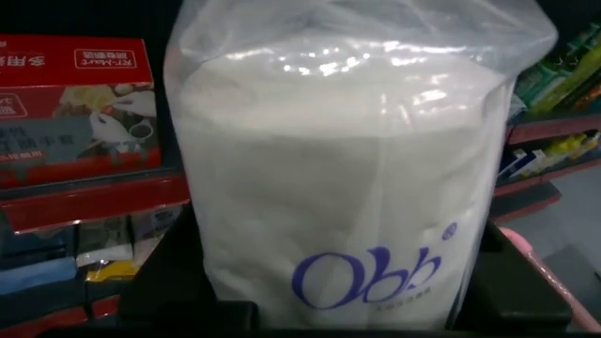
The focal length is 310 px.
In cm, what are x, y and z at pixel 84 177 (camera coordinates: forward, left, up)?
(31.3, 21.4, -0.7)

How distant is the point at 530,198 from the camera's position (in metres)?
1.77

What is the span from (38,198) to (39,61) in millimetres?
130

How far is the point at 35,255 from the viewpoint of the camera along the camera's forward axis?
59.7 centimetres

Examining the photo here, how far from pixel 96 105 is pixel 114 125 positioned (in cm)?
2.6

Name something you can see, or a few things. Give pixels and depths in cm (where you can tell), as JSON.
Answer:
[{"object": "red box", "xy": [75, 103], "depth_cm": 25.3}, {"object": "held roll pack", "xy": [347, 169]}]

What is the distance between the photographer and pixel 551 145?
45.28 inches

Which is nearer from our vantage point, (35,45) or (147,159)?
(35,45)

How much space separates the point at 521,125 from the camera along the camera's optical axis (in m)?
0.71

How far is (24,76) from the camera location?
0.745 feet

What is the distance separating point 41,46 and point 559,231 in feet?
8.24

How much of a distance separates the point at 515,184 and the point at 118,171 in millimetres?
1370

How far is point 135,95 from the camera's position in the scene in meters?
0.27

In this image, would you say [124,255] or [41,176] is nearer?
[41,176]

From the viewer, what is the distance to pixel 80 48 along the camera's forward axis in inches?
9.93

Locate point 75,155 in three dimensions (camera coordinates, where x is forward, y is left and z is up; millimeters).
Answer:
(293, 209, 15)

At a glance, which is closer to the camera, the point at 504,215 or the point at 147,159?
the point at 147,159

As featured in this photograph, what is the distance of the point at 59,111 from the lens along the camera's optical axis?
252 mm
